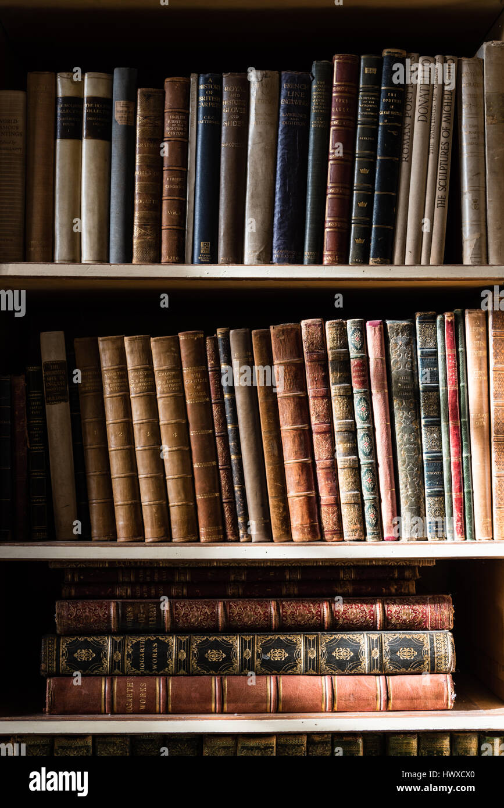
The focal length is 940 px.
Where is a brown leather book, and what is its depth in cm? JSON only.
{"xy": [322, 426], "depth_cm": 110.4}
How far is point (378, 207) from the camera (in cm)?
109.0
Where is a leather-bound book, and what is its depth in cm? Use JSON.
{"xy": [480, 420], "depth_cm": 109.6}
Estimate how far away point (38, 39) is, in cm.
118.5
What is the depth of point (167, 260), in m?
1.09
